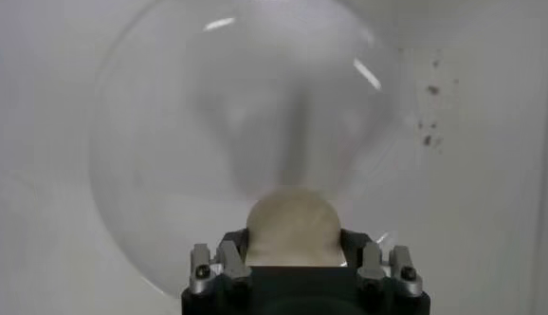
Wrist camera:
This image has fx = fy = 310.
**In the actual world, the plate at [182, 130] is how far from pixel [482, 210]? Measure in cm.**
33.8 cm.

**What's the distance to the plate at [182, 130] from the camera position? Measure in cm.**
30.0 cm.

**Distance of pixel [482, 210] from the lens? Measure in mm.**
344 mm.

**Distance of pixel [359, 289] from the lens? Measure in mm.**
147 mm.

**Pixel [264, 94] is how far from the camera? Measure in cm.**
31.0 cm.

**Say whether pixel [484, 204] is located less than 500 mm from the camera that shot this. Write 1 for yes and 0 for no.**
1

